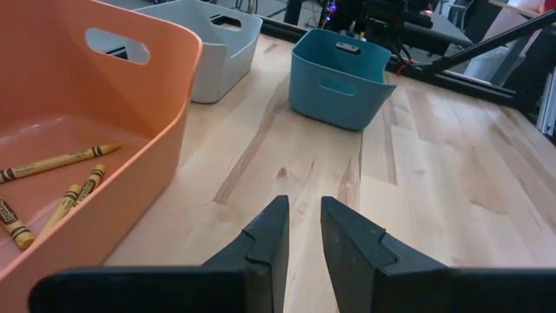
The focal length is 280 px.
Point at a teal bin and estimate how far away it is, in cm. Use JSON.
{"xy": [340, 91], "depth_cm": 35.8}
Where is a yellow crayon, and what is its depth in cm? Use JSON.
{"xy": [12, 173], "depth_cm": 21.5}
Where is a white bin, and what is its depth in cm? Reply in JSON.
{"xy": [219, 50], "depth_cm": 32.7}
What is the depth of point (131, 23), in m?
0.229
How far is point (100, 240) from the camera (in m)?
0.160
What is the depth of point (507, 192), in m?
0.356
